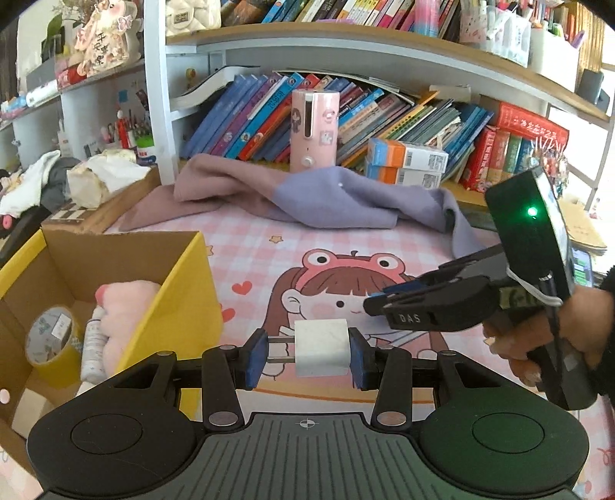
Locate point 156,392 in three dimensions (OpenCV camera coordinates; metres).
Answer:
(-0.043, 0.036, 0.066)

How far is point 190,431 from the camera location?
53 mm

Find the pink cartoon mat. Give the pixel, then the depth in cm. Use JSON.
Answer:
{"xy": [269, 246], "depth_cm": 41.4}

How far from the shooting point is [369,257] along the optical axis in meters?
0.403

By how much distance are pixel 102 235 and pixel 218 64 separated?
0.644 metres

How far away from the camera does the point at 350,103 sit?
478 millimetres

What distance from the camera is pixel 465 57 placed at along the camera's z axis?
35.0cm

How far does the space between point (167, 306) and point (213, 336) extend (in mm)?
103

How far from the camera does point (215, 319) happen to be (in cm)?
27.2

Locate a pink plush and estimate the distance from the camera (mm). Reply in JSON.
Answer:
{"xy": [129, 304], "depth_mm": 215}

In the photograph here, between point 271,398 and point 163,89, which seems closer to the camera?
point 271,398

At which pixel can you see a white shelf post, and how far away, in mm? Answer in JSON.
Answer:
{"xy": [160, 96], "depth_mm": 427}

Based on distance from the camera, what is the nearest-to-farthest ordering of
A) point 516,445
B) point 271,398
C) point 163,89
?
1. point 516,445
2. point 271,398
3. point 163,89

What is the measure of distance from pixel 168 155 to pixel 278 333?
45.0 cm

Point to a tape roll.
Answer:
(50, 335)

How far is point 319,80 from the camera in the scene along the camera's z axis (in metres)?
0.471

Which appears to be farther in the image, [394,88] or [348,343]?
[394,88]

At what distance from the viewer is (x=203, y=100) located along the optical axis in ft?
1.546

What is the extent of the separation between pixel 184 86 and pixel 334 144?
401 millimetres

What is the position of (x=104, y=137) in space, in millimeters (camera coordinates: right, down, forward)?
(-611, -383, 629)

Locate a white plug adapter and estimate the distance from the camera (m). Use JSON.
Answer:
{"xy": [322, 348], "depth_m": 0.130}

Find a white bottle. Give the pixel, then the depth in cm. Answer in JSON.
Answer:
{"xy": [93, 346], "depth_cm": 21.8}

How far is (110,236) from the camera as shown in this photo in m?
0.229
